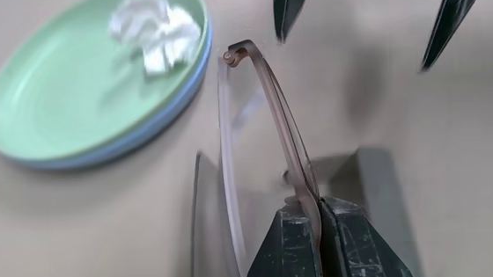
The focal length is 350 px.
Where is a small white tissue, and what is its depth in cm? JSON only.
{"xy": [159, 27], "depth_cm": 28.6}
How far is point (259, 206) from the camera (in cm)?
20.5
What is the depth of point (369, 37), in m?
0.249
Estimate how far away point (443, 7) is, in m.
0.142
